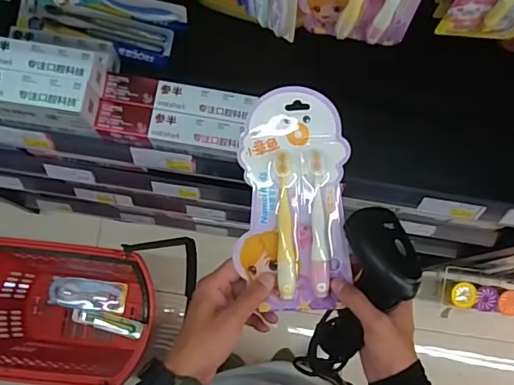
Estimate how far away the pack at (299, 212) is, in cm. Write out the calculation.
Opposite edges: (292, 86), (291, 310)
True size ≈ 22.1 cm
Size in the image = √((292 − 291)² + (310 − 86)²) = 224 px
Focal length ≈ 480 px
Distance = focal length × true size ÷ size in the image = 480 × 22.1 ÷ 224 = 47.4 cm
